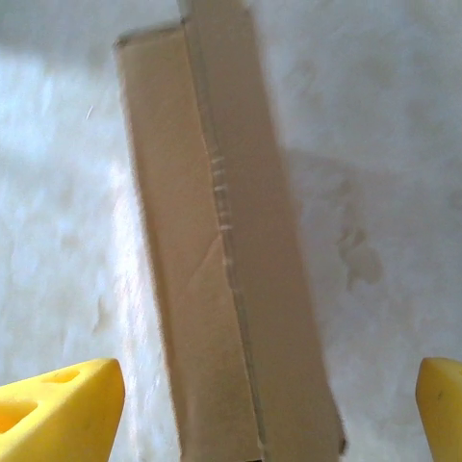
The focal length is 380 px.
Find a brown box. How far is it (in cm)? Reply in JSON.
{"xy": [252, 397], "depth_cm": 11.1}
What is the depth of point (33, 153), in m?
0.292
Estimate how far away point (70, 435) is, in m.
0.070
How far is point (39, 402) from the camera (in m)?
0.069
